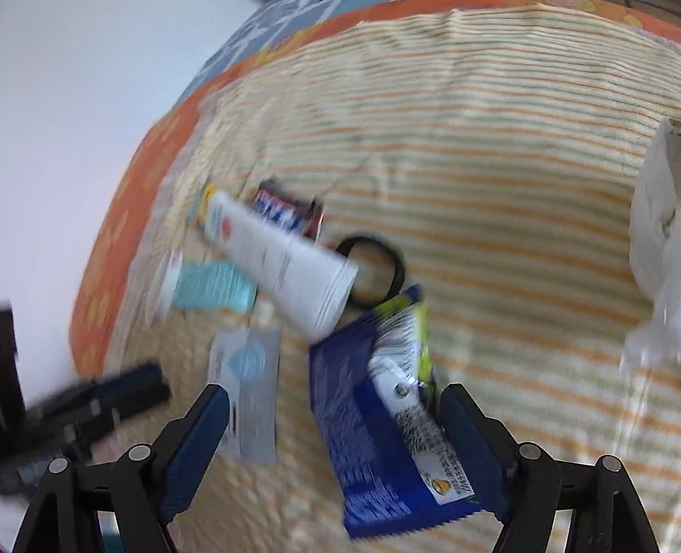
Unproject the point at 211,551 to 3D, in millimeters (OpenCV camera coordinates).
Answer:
(-92, 193, 146)

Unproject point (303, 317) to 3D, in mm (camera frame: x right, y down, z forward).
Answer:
(-18, 20, 154)

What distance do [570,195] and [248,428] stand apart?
0.205 meters

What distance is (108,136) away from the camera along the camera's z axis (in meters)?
0.639

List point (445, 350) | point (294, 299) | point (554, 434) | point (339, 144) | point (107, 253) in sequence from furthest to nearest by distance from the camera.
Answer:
1. point (107, 253)
2. point (339, 144)
3. point (294, 299)
4. point (445, 350)
5. point (554, 434)

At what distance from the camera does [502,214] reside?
128 millimetres

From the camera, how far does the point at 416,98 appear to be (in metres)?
0.178

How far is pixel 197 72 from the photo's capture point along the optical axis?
801mm

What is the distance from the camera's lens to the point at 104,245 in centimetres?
55.2

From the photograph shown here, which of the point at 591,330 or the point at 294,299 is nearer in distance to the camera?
the point at 591,330

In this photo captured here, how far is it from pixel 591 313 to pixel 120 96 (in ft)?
3.456

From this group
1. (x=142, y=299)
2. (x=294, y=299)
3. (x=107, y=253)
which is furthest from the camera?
(x=107, y=253)

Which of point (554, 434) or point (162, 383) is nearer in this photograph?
point (554, 434)

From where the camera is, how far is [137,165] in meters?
0.614

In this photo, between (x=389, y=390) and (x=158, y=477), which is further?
(x=389, y=390)

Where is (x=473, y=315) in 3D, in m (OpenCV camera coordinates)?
(0.055, 0.015, 0.122)

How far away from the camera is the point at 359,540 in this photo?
0.349ft

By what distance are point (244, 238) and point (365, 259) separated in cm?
7.6

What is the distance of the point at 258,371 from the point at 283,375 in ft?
0.059

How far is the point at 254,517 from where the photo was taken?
0.444 ft

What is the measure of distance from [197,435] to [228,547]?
0.470ft

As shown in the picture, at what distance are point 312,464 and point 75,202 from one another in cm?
88.8

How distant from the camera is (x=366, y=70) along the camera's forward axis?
0.216 metres
